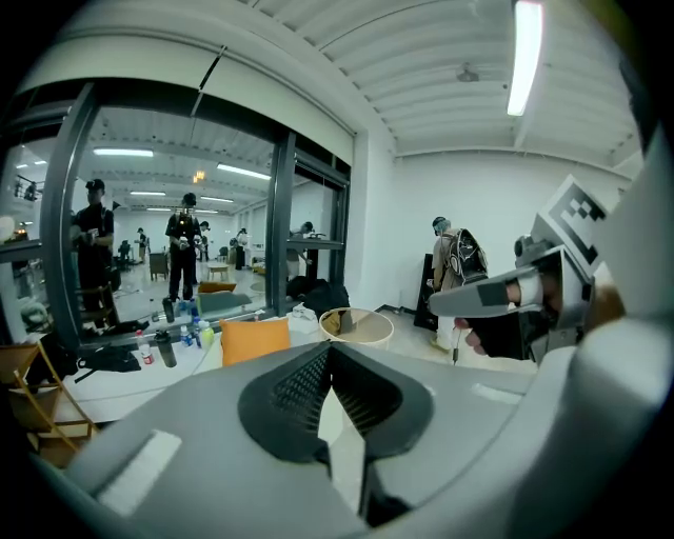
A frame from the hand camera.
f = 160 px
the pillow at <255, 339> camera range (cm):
72
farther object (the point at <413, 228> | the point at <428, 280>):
point at <413, 228>
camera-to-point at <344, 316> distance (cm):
154
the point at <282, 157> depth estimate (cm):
120
